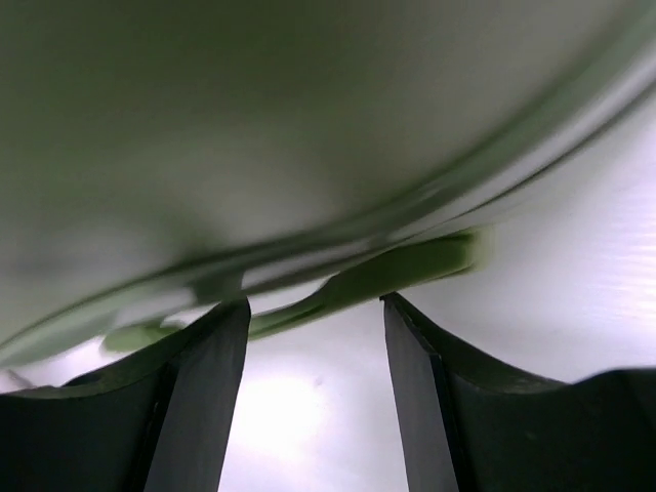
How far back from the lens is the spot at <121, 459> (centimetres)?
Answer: 6.1 centimetres
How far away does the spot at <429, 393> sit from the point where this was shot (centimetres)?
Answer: 8.0 centimetres
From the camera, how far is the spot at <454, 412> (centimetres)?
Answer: 6.5 centimetres
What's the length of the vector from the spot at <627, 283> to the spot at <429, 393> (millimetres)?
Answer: 120 millimetres
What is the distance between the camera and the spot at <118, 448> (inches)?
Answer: 2.3 inches
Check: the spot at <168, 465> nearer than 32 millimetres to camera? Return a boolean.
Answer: false
